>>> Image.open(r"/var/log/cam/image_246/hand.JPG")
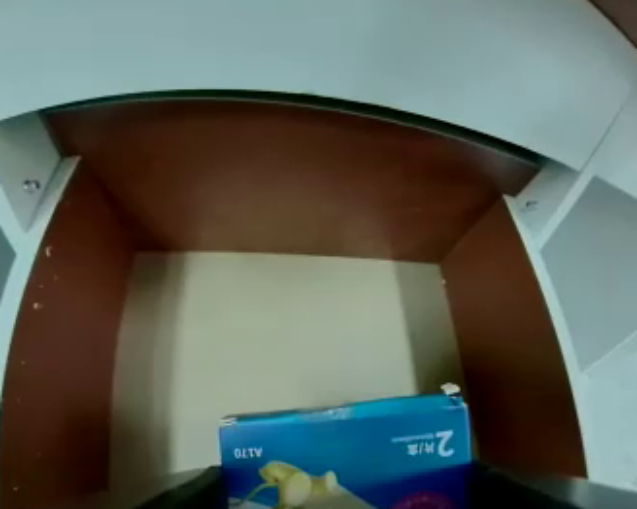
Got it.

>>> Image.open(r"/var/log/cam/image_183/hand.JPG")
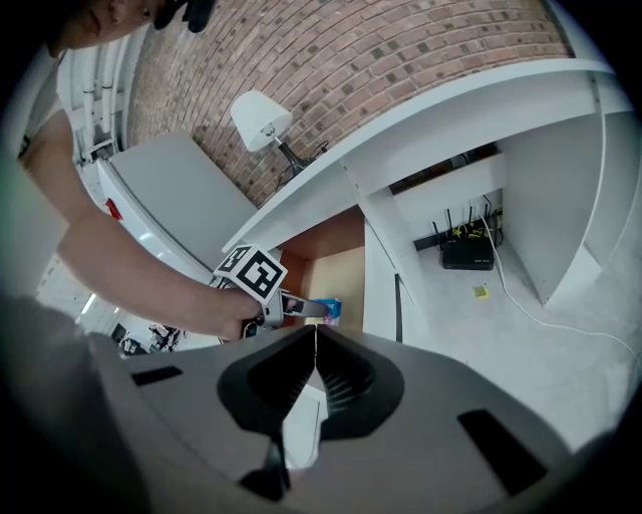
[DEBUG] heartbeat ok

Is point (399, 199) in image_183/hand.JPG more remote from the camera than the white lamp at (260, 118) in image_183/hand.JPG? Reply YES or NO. YES
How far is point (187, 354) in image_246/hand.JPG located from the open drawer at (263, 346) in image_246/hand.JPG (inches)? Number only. 2.2
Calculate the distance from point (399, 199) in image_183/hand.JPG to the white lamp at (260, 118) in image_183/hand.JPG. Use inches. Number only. 24.8
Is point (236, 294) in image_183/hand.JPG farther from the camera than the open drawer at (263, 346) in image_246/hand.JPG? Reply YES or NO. NO
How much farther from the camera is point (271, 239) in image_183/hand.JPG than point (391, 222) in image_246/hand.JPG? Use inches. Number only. 5.1
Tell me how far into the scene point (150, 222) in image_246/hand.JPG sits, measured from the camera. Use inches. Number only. 8.1
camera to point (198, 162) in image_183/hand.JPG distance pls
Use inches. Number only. 26.1
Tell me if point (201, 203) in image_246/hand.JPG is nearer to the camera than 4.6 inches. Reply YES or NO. NO
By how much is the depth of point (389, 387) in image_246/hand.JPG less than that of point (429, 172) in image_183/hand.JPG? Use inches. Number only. 12.9
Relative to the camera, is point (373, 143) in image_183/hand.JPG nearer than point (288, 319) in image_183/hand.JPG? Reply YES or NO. YES
